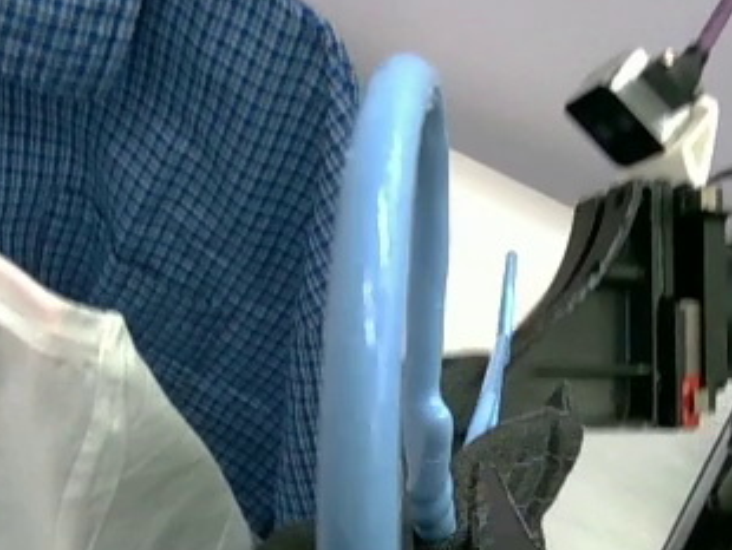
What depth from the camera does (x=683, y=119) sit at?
1.250 feet

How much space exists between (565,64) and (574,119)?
0.545 meters

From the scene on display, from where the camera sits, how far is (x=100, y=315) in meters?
0.279

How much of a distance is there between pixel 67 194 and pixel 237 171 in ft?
0.371

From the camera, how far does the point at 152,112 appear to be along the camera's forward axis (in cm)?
43.1

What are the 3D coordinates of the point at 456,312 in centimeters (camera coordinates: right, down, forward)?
(8.1, 3.4, 81.4)

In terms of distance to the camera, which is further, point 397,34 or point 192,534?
point 397,34

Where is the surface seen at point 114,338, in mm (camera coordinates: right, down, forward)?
(-77, 20, 289)

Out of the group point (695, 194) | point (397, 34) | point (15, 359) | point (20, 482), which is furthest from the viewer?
point (397, 34)

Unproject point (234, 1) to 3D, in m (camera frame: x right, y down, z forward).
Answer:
(-0.050, -0.104, 0.371)

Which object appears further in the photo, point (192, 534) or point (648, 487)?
point (648, 487)

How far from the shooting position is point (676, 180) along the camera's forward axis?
0.380 meters

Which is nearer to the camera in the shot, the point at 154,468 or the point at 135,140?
the point at 154,468

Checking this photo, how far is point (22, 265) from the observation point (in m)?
0.500

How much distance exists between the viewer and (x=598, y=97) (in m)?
0.386

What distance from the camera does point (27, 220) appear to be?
0.486 m

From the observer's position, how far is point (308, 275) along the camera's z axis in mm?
411

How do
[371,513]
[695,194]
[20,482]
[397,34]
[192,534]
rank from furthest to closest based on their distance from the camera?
[397,34] → [192,534] → [695,194] → [20,482] → [371,513]

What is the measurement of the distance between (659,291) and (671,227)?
0.087 ft

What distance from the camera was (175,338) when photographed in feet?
1.661

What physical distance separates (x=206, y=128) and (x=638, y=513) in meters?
0.454

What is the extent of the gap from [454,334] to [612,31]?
329mm

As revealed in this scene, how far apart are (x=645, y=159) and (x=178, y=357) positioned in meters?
0.274
